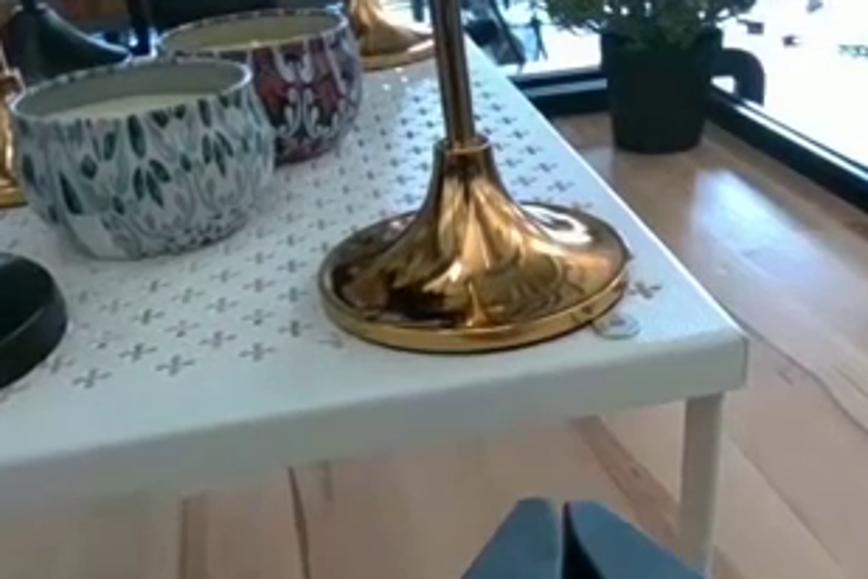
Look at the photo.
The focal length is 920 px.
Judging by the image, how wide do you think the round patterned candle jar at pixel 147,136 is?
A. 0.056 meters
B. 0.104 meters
A.
